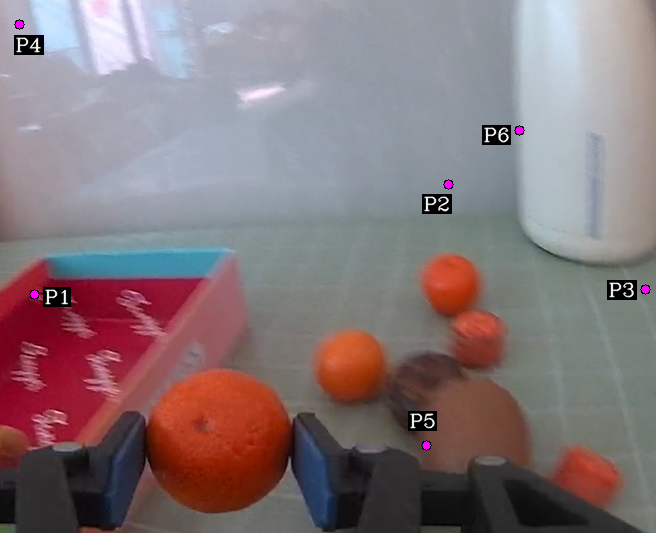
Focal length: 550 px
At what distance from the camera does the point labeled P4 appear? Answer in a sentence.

The depth of the point labeled P4 is 22.1 inches.

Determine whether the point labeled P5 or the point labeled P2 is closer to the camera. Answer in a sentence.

Between the point labeled P5 and the point labeled P2, the lens is nearest to the point labeled P5.

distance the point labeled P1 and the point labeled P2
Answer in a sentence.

In the real scene, the point labeled P1 and the point labeled P2 are separated by 15.4 inches, point to point.

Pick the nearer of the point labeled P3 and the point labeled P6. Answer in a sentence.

Between the point labeled P3 and the point labeled P6, the one closer to the camera is the point labeled P3.

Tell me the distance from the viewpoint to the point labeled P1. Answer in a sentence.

From the viewpoint of this photo, the point labeled P1 is 15.1 inches away.

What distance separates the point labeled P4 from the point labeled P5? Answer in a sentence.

Measured point to point, the point labeled P4 and the point labeled P5 are 25.9 inches apart.

